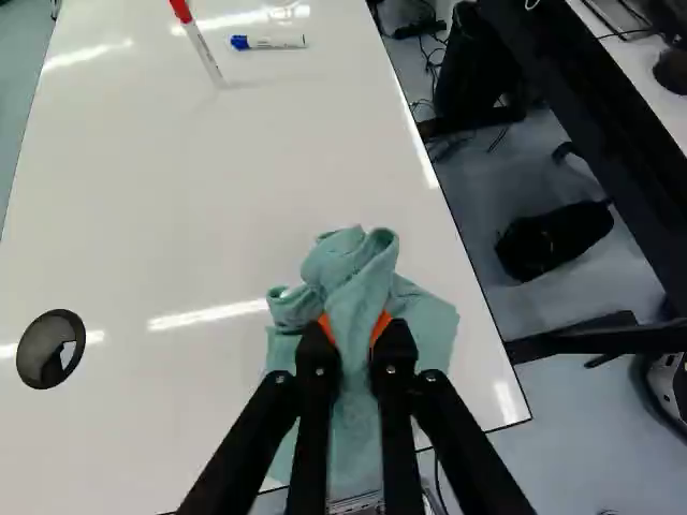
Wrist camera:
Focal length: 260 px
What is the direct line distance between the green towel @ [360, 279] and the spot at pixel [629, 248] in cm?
161.5
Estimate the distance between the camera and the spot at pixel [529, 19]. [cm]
56.8
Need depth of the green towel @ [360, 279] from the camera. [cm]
14.5
